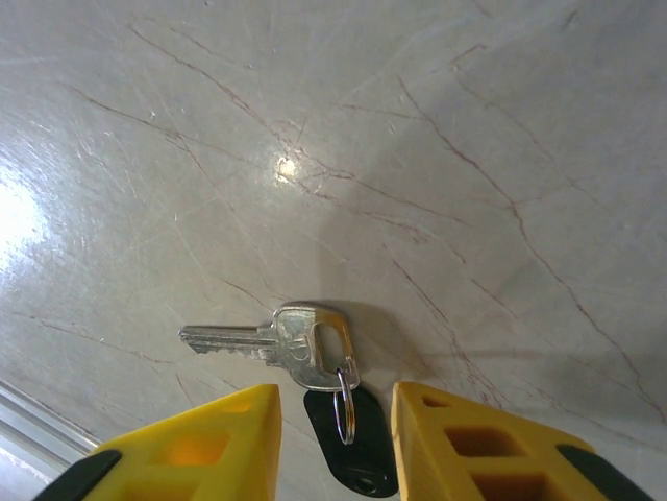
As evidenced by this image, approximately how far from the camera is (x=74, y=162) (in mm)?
96

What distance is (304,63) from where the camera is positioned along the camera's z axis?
0.221 ft

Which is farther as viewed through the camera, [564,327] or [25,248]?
[25,248]

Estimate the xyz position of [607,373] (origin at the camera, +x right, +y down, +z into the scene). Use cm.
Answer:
(5.4, 2.4, 7.9)

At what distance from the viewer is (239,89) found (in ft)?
0.241

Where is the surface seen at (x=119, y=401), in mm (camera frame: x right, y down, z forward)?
(-79, 56, 153)

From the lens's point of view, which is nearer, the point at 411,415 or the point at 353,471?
the point at 411,415

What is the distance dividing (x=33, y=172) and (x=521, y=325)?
0.120 metres

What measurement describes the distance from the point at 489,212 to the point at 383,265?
2.3 cm

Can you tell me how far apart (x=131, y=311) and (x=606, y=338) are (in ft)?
0.390

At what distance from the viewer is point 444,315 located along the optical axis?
0.277 feet

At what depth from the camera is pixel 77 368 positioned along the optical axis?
0.494 ft

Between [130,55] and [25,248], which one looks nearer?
[130,55]

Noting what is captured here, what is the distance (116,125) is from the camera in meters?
0.087

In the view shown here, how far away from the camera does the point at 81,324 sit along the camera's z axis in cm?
13.3

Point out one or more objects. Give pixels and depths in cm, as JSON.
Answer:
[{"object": "key", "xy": [273, 338], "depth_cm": 10.5}]

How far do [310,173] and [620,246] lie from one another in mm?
54

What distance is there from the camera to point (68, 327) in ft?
0.451
